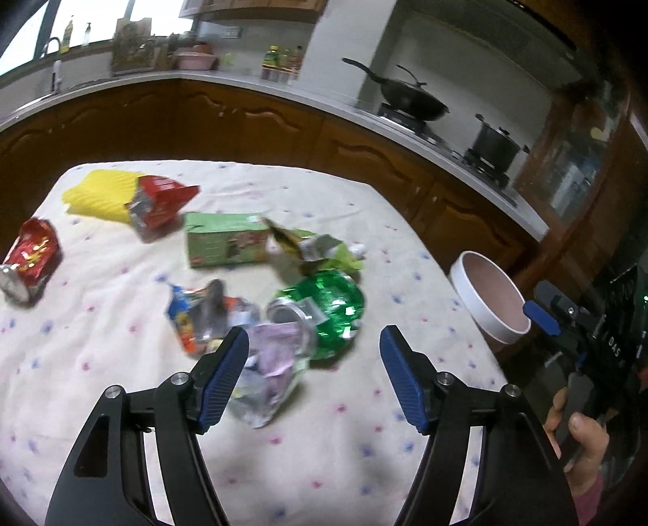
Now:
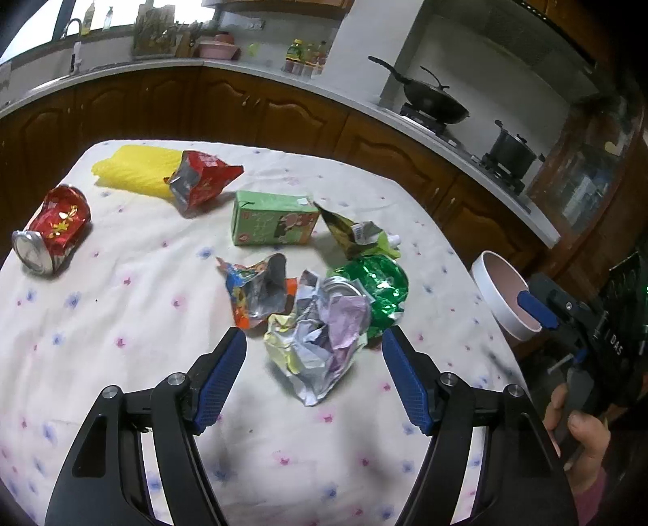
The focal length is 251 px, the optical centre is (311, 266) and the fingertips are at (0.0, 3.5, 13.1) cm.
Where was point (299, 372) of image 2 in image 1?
[242, 395]
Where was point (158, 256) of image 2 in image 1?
[118, 283]
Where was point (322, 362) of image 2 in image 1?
[260, 388]
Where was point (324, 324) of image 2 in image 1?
[258, 351]
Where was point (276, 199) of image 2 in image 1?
[226, 219]
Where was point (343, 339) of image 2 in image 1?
[274, 367]
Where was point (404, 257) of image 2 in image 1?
[371, 267]
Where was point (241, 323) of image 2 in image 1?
[188, 346]
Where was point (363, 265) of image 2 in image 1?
[316, 282]
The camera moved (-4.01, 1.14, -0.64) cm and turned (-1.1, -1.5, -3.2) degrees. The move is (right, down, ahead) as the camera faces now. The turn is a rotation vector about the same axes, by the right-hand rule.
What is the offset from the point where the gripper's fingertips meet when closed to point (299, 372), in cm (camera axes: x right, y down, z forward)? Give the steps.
In image 1: (242, 395)
Lens distortion: too large to triangulate
Depth ≈ 14.6 cm
Right of the camera ≈ -0.7 cm
Down from the camera ≈ 6.6 cm
Offset = (right, down, depth) - fingertips = (-0.7, 6.6, 14.6) - (0.0, 3.5, 13.1) = (-0.7, 3.1, 1.5) cm
Would the fingertips close on that exact spot? no
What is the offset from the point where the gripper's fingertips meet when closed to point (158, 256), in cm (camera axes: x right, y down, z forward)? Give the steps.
In image 1: (118, 283)
Lens distortion: too large to triangulate
Depth ≈ 19.9 cm
Right of the camera ≈ -14.1 cm
Down from the camera ≈ -0.9 cm
Offset = (right, down, depth) - fingertips = (-14.1, -0.9, 19.9) - (0.0, 3.5, 13.1) = (-14.1, -4.4, 6.8) cm
Would the fingertips close on that exact spot? no
